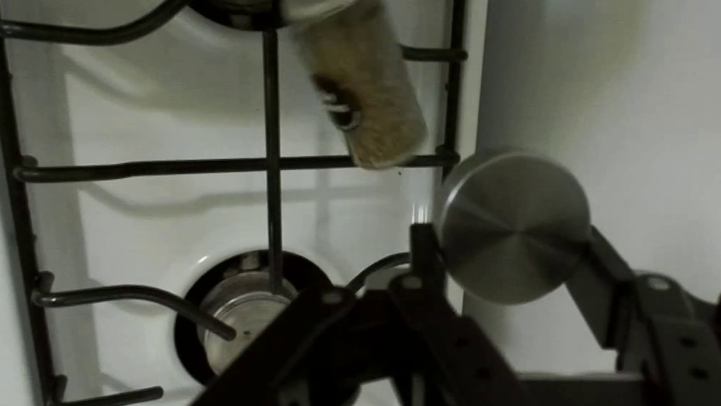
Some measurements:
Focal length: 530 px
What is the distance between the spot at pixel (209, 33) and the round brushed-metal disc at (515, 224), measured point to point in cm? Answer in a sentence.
The distance from the spot at pixel (209, 33) to the round brushed-metal disc at (515, 224) is 21.0 cm.
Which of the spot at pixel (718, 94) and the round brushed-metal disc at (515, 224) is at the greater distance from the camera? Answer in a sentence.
Given the spot at pixel (718, 94) and the round brushed-metal disc at (515, 224), the farther one from the lens is the spot at pixel (718, 94).
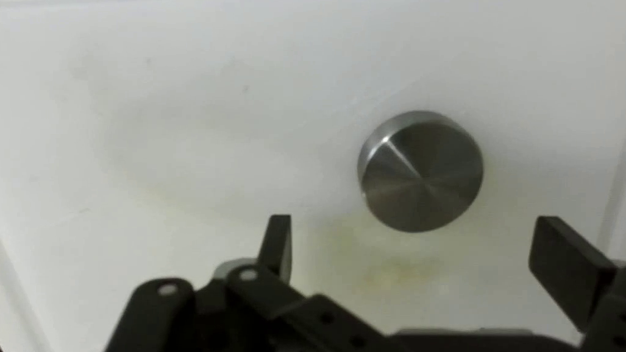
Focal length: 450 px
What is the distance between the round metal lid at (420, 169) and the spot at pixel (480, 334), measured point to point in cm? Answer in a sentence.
The distance from the round metal lid at (420, 169) to the spot at pixel (480, 334) is 7.8 cm.
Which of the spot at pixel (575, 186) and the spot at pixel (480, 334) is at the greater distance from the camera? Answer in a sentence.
Given the spot at pixel (575, 186) and the spot at pixel (480, 334), the farther one from the lens is the spot at pixel (575, 186).
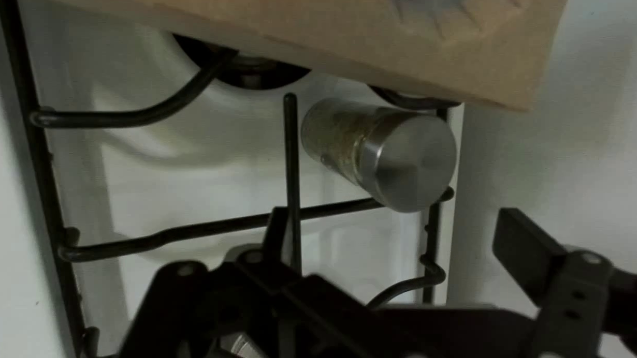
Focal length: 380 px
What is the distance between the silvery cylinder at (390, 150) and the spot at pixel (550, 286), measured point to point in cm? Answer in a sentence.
The distance from the silvery cylinder at (390, 150) to the spot at pixel (550, 286) is 8.1 cm.
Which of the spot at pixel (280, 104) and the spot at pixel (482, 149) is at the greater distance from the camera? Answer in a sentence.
Given the spot at pixel (280, 104) and the spot at pixel (482, 149), the farther one from the lens is the spot at pixel (482, 149).
